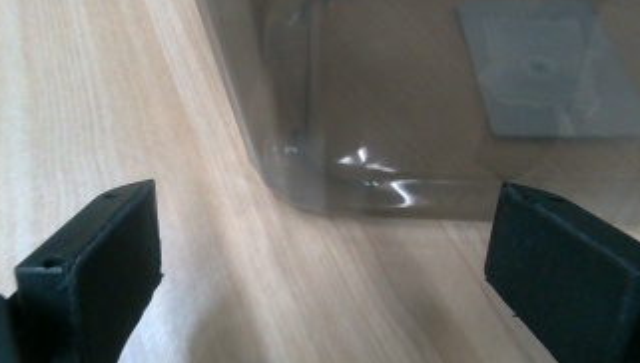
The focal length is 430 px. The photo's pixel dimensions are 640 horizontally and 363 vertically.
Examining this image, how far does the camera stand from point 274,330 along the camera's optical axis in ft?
0.37

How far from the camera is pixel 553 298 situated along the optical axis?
0.07 m

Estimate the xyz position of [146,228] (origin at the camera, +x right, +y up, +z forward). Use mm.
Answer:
(-34, -9, 81)

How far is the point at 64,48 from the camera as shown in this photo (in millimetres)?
171

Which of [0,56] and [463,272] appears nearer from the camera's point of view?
[463,272]

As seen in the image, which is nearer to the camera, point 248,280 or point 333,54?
point 248,280

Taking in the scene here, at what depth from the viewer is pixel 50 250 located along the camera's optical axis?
62 mm

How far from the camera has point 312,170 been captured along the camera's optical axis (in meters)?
0.14

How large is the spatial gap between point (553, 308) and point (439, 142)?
0.08m

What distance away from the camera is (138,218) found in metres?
0.08

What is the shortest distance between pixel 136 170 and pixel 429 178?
0.312 feet

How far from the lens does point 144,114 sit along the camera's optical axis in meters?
0.15

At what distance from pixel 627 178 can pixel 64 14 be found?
0.735 feet

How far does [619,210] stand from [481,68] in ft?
0.22

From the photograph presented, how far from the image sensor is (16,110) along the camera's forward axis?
152mm

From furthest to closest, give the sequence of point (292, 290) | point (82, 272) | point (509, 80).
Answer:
point (509, 80) → point (292, 290) → point (82, 272)

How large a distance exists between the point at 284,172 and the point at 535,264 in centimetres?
8.0

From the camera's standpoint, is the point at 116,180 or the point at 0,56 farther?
the point at 0,56

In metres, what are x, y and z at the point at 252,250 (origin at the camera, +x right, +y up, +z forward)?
(-0.020, -0.020, 0.125)

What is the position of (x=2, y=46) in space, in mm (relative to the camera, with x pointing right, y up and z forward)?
(-134, 57, 172)

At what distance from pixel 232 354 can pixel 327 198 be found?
5.3cm

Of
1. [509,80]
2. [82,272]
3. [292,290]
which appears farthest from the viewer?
[509,80]

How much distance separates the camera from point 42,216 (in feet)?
0.42
